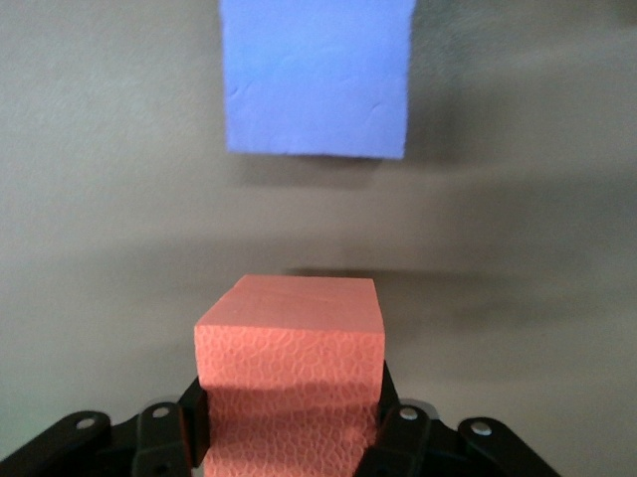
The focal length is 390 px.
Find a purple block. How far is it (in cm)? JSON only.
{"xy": [318, 75], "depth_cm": 14.0}
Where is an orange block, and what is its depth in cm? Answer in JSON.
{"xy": [290, 339], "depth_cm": 11.4}
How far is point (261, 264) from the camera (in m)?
0.201
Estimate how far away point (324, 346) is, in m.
0.114
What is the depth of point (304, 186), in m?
0.189
